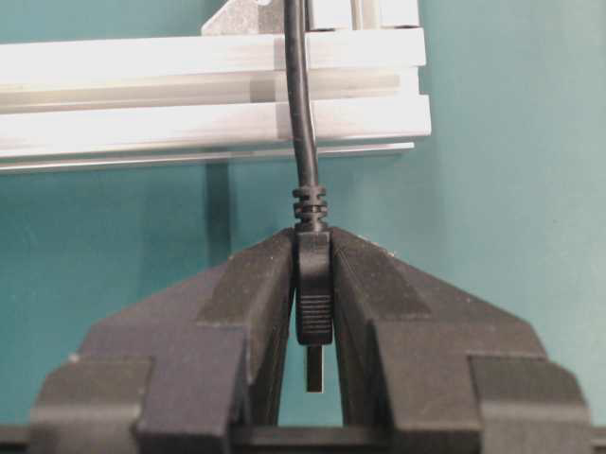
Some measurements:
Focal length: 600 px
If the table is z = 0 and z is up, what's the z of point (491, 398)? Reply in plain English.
Its height is 124mm.
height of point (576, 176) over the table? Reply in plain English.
Its height is 0mm.
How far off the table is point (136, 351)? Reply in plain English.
It's 116mm up.
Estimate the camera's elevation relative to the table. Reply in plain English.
It's 181mm up.
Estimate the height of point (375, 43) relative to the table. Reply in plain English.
Its height is 25mm.
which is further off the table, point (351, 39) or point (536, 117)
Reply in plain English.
Point (351, 39) is higher.
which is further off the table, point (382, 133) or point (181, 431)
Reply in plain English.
It's point (181, 431).
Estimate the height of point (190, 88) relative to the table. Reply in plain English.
Its height is 20mm.
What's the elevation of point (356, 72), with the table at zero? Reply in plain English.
It's 21mm up.
